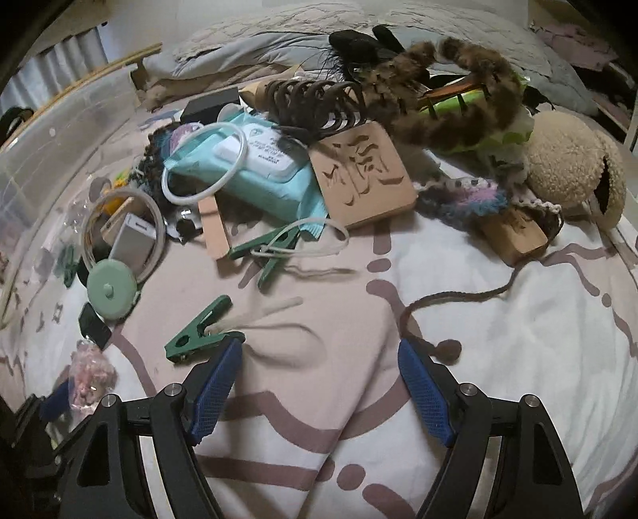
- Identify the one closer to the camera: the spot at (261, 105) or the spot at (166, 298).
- The spot at (166, 298).
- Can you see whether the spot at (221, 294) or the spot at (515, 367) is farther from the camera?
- The spot at (221, 294).
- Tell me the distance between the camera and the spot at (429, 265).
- 0.140 m.
